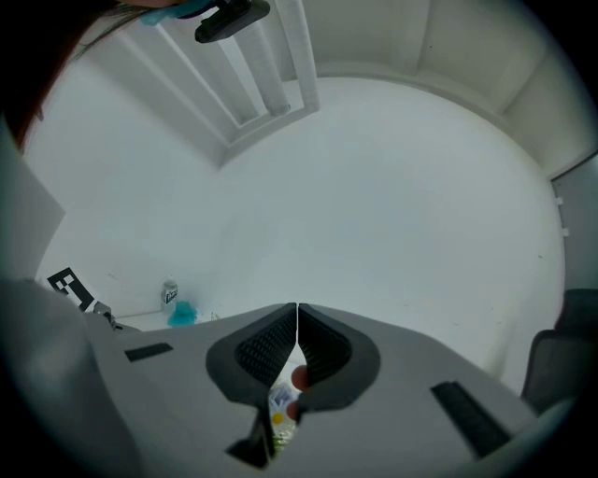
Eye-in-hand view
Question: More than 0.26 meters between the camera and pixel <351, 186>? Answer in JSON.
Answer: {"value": true}

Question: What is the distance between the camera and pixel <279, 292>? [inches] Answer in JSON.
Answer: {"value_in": 20.3}

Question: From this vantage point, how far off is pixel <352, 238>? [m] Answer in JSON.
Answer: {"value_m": 0.493}

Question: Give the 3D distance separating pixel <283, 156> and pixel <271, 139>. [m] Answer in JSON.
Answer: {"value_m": 0.165}

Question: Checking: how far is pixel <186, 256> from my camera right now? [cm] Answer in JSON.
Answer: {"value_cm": 61.2}

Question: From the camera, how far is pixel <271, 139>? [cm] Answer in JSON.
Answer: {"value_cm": 67.8}

